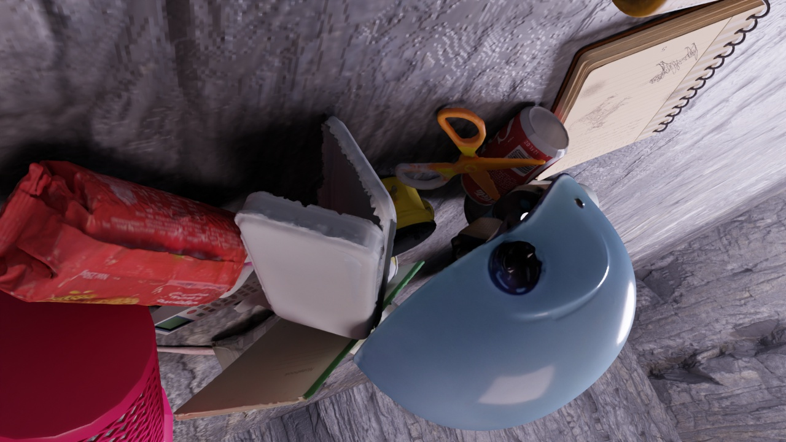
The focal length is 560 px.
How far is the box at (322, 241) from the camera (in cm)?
43.4
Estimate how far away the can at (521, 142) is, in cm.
50.9
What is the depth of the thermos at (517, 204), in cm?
68.4
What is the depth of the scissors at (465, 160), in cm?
47.1
